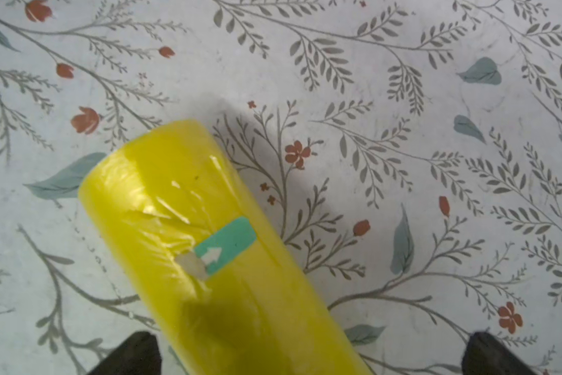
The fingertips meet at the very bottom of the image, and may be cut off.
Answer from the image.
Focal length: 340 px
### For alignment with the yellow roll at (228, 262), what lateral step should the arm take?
Left 1.1 in

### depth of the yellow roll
4.5 in

